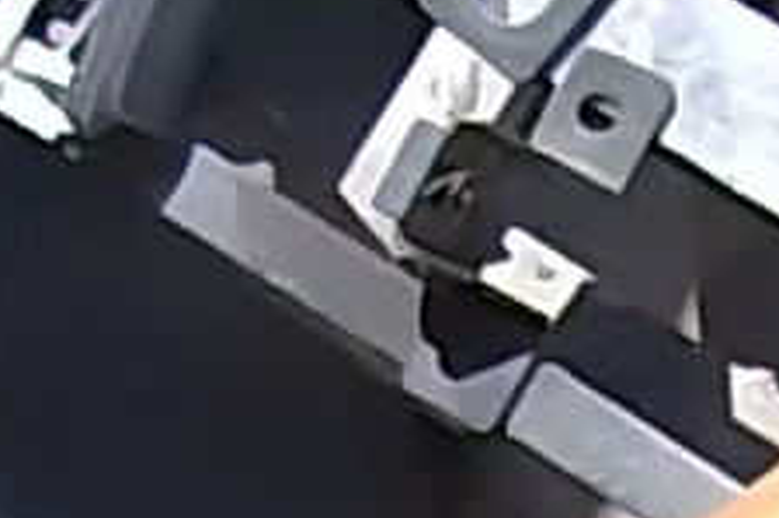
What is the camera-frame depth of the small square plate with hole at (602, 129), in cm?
62.2
